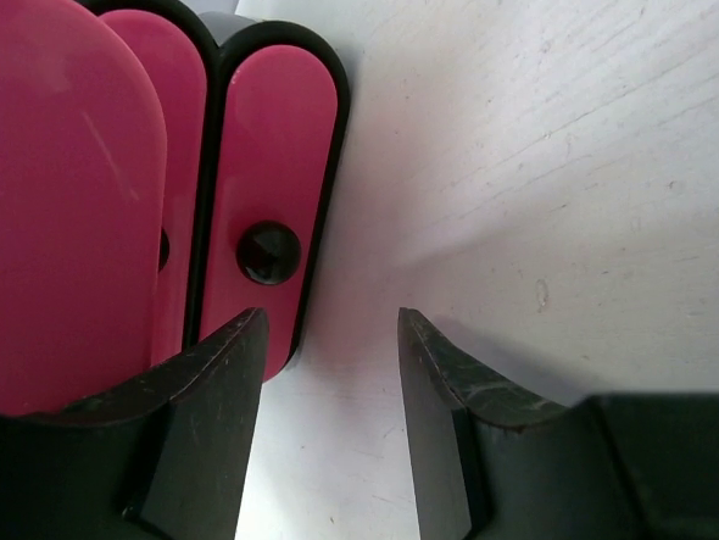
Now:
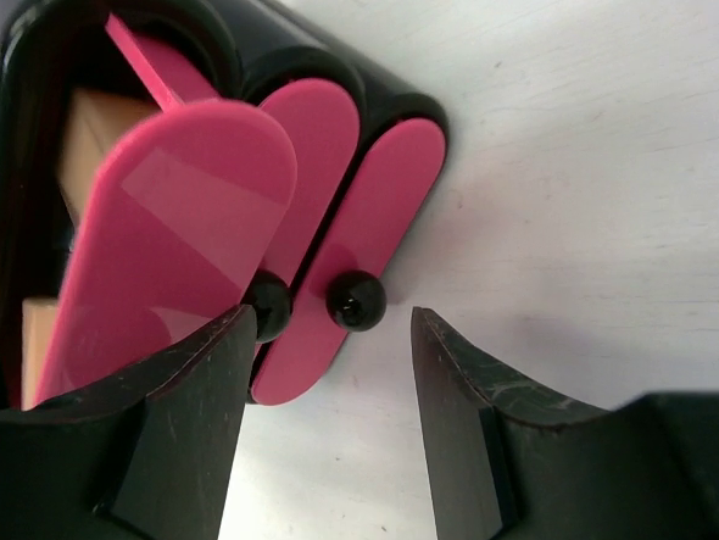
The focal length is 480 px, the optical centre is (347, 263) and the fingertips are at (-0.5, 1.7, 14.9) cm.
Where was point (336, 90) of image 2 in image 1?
[160, 22]
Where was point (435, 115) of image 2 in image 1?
[303, 41]
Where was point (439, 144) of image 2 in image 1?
[319, 72]
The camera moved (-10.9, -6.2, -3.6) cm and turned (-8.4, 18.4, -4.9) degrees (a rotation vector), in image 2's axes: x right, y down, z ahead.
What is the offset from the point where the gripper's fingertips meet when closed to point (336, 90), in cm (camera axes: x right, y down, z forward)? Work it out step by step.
Match in image 1: (160, 22)
Lens distortion: small
With the camera's turn undone = (160, 22) rotated by (8.4, -18.4, 4.9) degrees = (-52, -170)
Parallax in x = -52 - 336 = -388 px
Pixels from centre = -52 - 347 = -399 px
Depth = (focal length * move right - pixels from centre * move ahead) / parallax = (480 * (-10.9) - (-399) * (-3.6)) / (-388) = (-5232 - 1436.4) / (-388) = -6668.4 / (-388) = 17.2 cm
Right of the camera = (x - centre x) * depth / focal length = (336 - 347) * 17.2 / 480 = -0.4 cm
Down from the camera = (y - centre y) * depth / focal length = (90 - 263) * 17.2 / 480 = -6.2 cm
Offset = (right, down, depth) - fingertips = (-0.4, -6.2, 17.2) - (-0.5, 1.7, 14.9) = (0.1, -7.9, 2.3) cm
Is that point where the fingertips would close? no
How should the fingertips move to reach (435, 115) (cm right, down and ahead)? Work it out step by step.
Match in image 1: (303, 41)
Lens distortion: small
With the camera's turn undone = (303, 41) rotated by (8.4, -18.4, 4.9) degrees = (152, -87)
Parallax in x = 152 - 435 = -283 px
Pixels from centre = 152 - 347 = -195 px
Depth = (focal length * move right - pixels from centre * move ahead) / parallax = (480 * (-10.9) - (-195) * (-3.6)) / (-283) = (-5232 - 702) / (-283) = -5934 / (-283) = 21.0 cm
Right of the camera = (x - centre x) * depth / focal length = (435 - 347) * 21.0 / 480 = 3.9 cm
Down from the camera = (y - centre y) * depth / focal length = (115 - 263) * 21.0 / 480 = -6.5 cm
Offset = (right, down, depth) - fingertips = (3.9, -6.5, 21.0) - (-0.5, 1.7, 14.9) = (4.4, -8.2, 6.1) cm
Is that point where the fingertips would close? no
